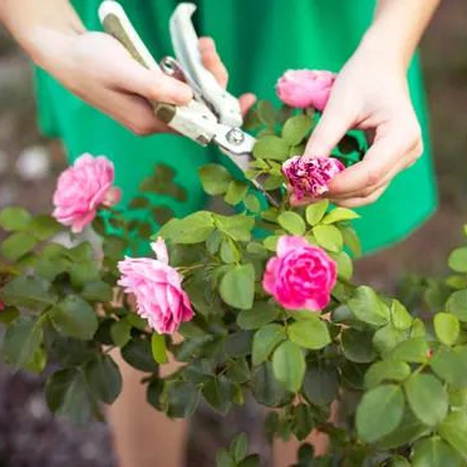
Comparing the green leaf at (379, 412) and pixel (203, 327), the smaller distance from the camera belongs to the green leaf at (379, 412).
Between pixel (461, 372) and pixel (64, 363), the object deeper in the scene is pixel (64, 363).
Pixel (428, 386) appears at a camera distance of 72.6cm.
